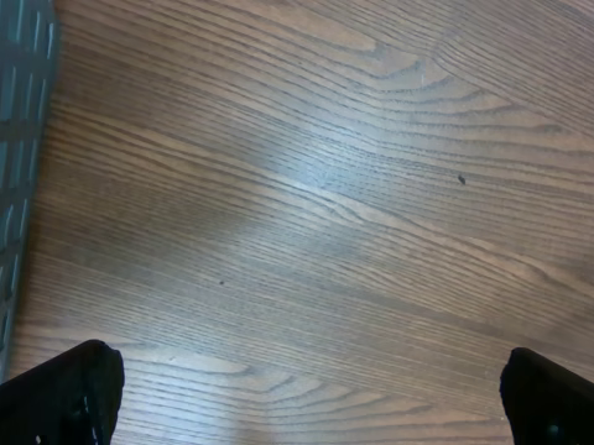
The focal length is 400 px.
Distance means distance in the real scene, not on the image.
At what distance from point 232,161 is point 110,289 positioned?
5.36 inches

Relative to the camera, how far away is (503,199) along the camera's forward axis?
0.351 metres

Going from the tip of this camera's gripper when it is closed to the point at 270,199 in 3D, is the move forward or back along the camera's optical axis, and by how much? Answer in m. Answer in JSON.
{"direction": "forward", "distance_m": 0.223}

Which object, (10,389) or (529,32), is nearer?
(10,389)

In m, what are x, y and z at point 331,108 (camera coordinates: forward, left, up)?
(0.312, -0.027, 0.089)

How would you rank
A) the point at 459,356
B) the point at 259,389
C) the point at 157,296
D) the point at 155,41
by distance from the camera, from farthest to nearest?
the point at 459,356, the point at 259,389, the point at 157,296, the point at 155,41

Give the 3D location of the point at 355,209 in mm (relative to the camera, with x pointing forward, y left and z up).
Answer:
(330, -49, 11)

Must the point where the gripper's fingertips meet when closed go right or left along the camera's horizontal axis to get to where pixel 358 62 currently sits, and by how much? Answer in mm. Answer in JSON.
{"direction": "right", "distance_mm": 45}

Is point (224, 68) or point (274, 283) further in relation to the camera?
point (274, 283)

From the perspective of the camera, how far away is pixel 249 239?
32.1cm

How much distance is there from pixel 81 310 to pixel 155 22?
0.220 m

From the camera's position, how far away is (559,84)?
0.339 m

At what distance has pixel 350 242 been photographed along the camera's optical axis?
1.099 ft

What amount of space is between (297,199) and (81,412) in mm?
248

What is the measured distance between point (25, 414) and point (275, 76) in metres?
0.275

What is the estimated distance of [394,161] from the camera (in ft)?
1.076

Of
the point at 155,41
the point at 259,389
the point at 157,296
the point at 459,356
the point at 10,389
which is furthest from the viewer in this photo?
the point at 459,356

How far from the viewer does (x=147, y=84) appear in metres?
0.289

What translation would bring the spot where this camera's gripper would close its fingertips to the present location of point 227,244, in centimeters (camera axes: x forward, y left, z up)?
(22.4, 5.7, 1.7)

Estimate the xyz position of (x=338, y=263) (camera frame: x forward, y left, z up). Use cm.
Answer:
(33.7, -3.5, -3.5)

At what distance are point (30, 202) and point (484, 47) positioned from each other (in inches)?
14.31

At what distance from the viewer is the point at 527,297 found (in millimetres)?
374

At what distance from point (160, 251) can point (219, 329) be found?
0.080 metres

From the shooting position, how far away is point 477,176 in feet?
1.123

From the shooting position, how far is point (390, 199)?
0.334 m

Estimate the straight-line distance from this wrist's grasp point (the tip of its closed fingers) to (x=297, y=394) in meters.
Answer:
0.285
